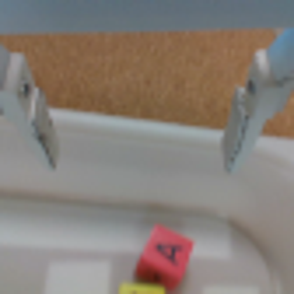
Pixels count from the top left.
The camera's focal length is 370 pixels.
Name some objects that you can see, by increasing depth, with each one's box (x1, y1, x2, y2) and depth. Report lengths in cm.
- red letter block: [136, 224, 192, 290]; 28.1 cm
- white plastic bin: [0, 112, 294, 294]; 32.2 cm

